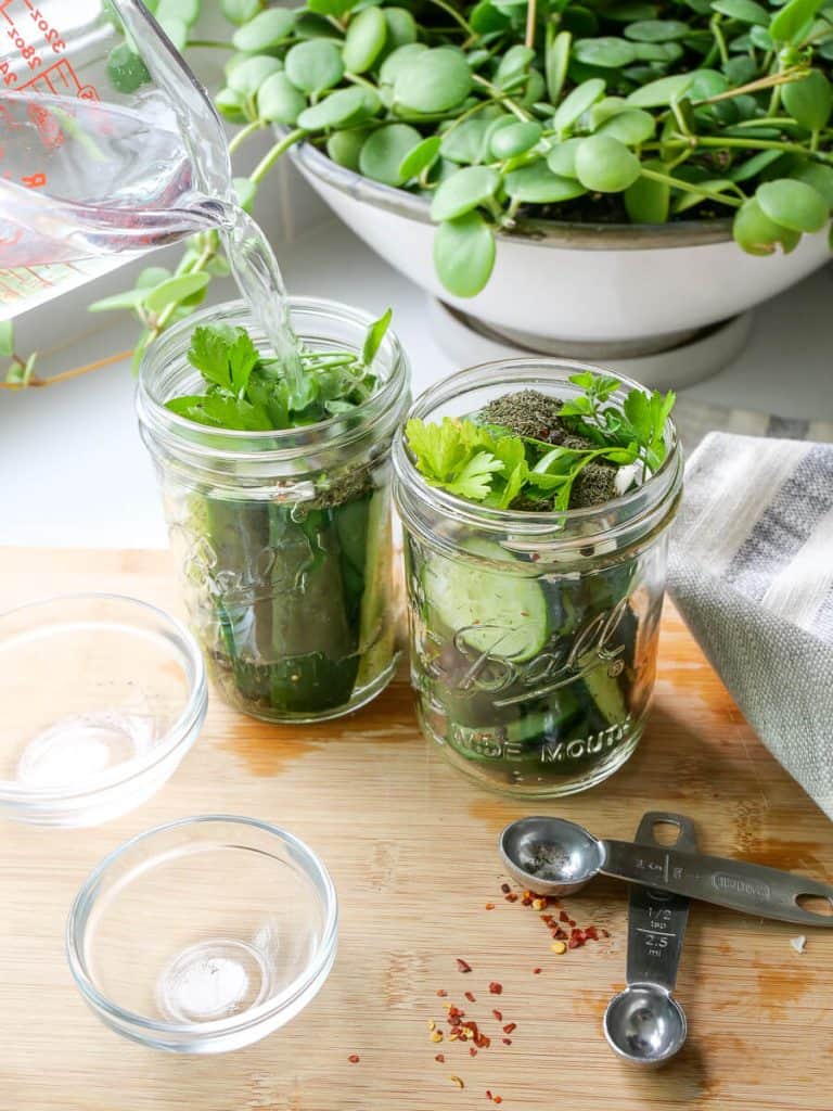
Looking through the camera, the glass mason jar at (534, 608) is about 63.5 centimetres away.
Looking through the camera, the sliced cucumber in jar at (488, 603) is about 64.1 centimetres away.
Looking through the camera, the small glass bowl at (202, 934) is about 66.3 centimetres away.
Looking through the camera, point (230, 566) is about 67.7 centimetres away.
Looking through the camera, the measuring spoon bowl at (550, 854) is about 66.8 centimetres away.
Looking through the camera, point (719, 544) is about 73.1 centimetres away.
